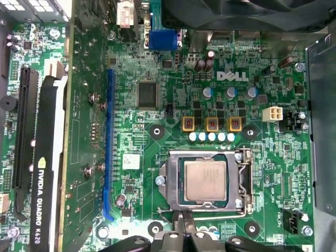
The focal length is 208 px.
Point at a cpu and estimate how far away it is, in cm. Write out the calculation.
Position in the image: (205, 181)
Edge pixels: (185, 181), (225, 181)
Size in pixels = 225 - 185 = 40 px
Physical size ~ 3.1 cm
Distance = focal length * physical size / size in pixels = 208 * 3.1 / 40 = 16.1 cm
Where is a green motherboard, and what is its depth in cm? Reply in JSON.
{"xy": [173, 112], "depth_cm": 16.5}
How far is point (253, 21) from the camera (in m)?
0.12
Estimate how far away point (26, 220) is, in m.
0.15
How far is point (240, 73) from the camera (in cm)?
17.2
